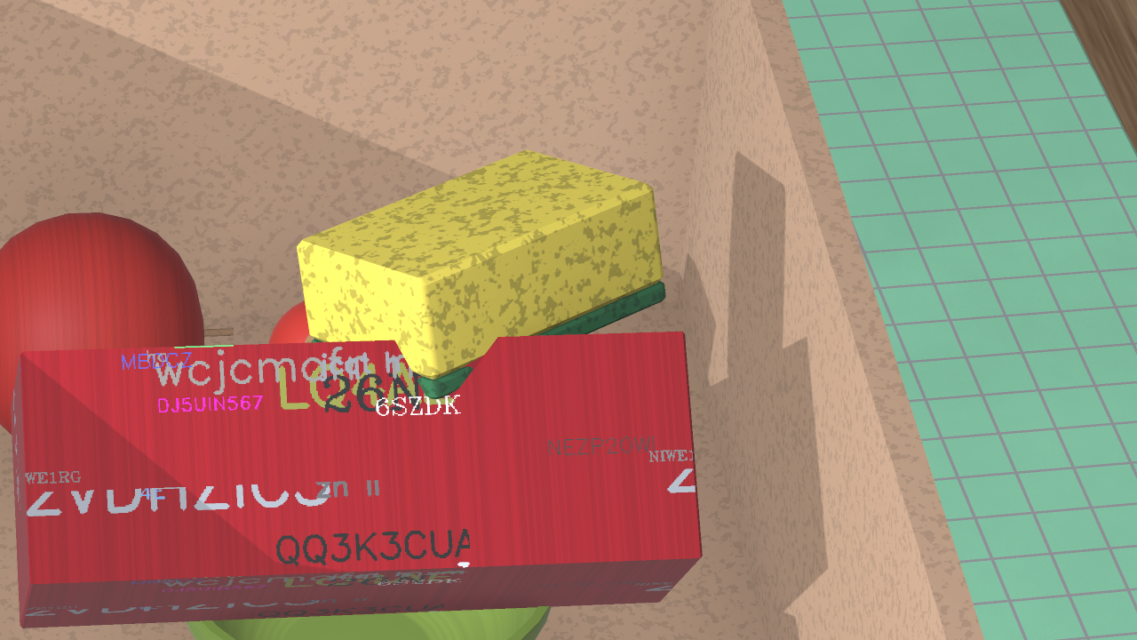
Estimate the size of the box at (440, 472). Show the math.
True span ≈ 20.3 cm
Edge pixels: (14, 490), (694, 462)
Span in the image = √((694 − 14)² + (490 − 462)²) = 681 px
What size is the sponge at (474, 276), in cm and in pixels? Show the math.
True span ≈ 11.3 cm
Edge pixels: (313, 342), (655, 204)
Span in the image = √((655 − 313)² + (342 − 204)²) = 369 px
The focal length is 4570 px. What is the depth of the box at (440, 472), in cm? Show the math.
Distance = focal length × true span ÷ span in the image = 4570 × 20.3 ÷ 681 = 136.2 cm
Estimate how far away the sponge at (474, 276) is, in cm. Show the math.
Distance = focal length × true span ÷ span in the image = 4570 × 11.3 ÷ 369 = 139.9 cm
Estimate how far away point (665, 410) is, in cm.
137.2
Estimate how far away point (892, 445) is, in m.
1.312
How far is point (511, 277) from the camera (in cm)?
136.8
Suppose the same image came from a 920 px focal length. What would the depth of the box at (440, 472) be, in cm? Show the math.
Distance = focal length × true span ÷ span in the image = 920 × 20.3 ÷ 681 = 27.4 cm
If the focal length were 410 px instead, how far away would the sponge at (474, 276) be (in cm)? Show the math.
Distance = focal length × true span ÷ span in the image = 410 × 11.3 ÷ 369 = 12.6 cm
